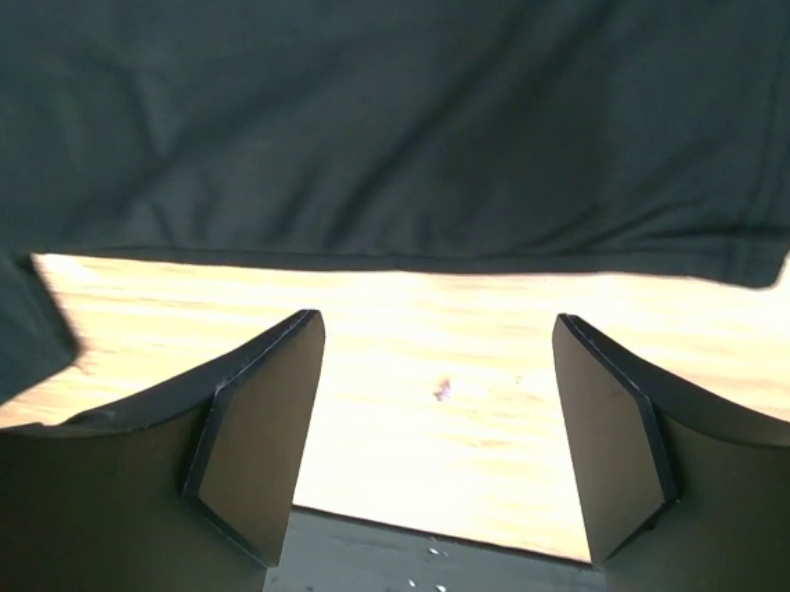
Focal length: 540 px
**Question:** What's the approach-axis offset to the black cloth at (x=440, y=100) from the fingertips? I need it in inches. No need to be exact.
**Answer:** 4 inches

